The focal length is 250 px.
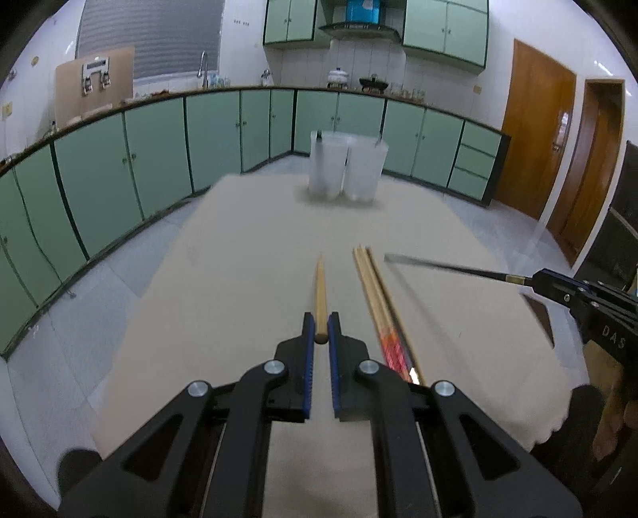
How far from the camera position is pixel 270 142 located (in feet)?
6.863

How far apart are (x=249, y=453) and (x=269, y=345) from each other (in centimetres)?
19.8

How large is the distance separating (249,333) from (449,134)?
2304 mm

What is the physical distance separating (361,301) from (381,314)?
0.103ft

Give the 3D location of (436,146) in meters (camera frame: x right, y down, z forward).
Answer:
(1.053, -1.059, 1.881)

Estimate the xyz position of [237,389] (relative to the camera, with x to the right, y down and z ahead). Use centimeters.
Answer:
(-2.4, 3.6, 6.0)

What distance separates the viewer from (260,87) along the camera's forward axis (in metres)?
1.632

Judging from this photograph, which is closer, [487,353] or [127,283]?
[487,353]

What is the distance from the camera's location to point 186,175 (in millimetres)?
1395

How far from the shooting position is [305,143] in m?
2.419

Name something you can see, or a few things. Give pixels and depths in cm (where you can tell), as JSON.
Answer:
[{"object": "pale wooden chopstick", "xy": [319, 287]}, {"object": "counter", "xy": [247, 247], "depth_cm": 34.7}]

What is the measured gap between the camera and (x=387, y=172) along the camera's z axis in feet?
7.371

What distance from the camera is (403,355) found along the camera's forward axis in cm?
22.9

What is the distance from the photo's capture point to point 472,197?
1.992 m

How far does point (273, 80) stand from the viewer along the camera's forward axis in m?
2.346

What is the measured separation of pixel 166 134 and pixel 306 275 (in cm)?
143.6

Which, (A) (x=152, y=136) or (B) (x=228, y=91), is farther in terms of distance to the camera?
(B) (x=228, y=91)

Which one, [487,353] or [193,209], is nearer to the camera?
[487,353]
